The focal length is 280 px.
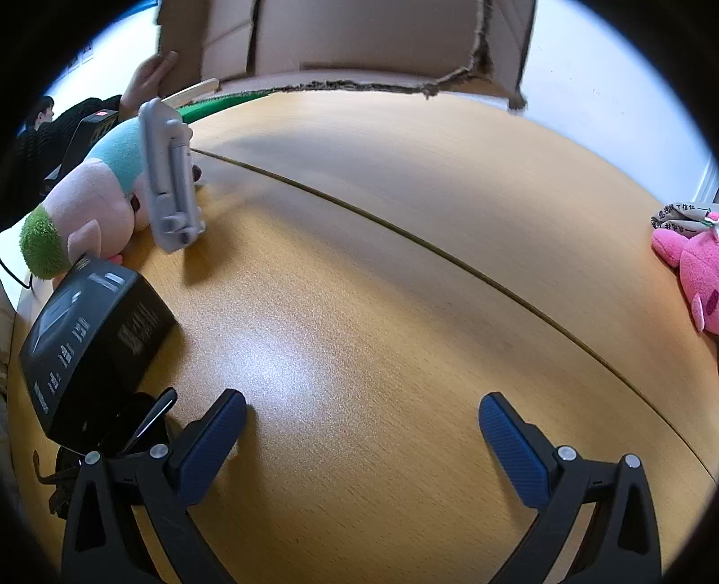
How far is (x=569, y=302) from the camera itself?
14.7cm

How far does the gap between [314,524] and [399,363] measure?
3.15 inches

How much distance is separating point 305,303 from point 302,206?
0.093 metres

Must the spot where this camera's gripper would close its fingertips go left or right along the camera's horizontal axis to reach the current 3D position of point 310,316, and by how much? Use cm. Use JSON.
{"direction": "left", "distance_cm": 2.7}

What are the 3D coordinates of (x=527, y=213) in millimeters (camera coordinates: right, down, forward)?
(148, -87, 202)

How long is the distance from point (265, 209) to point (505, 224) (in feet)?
0.617

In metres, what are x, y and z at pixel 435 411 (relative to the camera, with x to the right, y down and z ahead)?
(0.032, 0.043, 0.111)

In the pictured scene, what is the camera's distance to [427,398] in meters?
0.115

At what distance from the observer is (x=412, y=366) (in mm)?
124

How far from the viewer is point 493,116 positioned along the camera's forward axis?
1.598ft

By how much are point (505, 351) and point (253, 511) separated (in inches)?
5.43

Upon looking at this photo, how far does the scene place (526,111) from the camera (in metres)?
0.554

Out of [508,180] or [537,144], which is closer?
[508,180]

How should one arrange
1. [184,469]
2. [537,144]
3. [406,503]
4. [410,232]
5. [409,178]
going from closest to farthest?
[184,469]
[406,503]
[410,232]
[409,178]
[537,144]

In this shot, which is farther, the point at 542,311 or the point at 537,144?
the point at 537,144

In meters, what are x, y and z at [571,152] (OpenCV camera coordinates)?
(0.464, -0.349, 0.402)

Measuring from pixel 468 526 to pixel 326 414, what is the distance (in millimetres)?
77

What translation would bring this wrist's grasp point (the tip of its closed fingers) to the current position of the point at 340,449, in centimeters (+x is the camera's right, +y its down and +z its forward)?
(-0.9, 1.9, -2.8)

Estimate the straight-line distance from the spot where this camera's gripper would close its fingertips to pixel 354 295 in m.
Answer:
0.049

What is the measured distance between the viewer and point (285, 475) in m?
0.094

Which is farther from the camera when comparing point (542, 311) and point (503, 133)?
point (503, 133)

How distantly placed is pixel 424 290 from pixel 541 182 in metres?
0.250

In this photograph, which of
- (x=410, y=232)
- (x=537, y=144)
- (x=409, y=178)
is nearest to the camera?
(x=410, y=232)

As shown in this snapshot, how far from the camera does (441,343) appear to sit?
13.0cm

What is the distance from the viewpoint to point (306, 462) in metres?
0.098

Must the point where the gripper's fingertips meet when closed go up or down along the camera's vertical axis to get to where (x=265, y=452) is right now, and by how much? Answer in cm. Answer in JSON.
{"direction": "down", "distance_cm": 2.1}

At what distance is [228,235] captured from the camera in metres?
0.183
